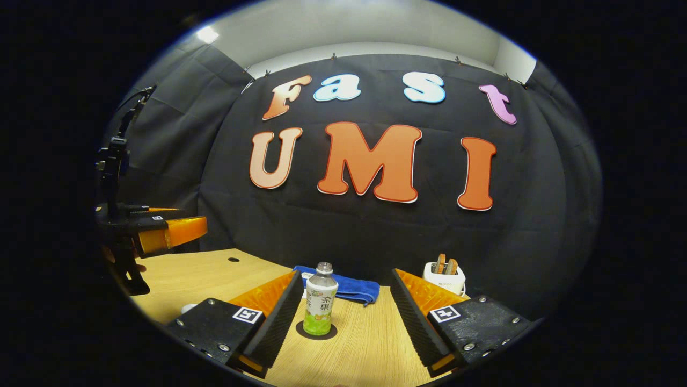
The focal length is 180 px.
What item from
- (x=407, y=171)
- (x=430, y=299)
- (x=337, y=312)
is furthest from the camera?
(x=407, y=171)

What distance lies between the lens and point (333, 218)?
23.62 inches

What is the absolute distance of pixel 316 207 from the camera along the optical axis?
620 millimetres

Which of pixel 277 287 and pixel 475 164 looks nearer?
pixel 277 287

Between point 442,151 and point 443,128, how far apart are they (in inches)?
4.27

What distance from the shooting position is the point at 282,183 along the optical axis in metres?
0.663

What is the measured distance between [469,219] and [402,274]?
506mm

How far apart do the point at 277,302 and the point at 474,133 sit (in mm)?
743

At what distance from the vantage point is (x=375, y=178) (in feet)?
1.864

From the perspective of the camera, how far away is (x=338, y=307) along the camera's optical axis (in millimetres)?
396

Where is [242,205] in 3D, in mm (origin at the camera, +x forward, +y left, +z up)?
(717, 483, -43)

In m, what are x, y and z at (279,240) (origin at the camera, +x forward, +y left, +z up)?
(0.656, 0.269, -0.201)

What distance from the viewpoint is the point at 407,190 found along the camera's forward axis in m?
0.534

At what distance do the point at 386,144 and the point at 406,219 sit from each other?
0.297m

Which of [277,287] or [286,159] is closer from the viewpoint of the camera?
[277,287]

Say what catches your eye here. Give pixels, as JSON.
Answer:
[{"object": "tabletop", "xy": [370, 344]}, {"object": "water bottle", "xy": [320, 300]}, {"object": "dark coaster", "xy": [316, 337]}]

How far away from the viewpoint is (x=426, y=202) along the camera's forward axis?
517 millimetres

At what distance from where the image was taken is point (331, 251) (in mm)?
595
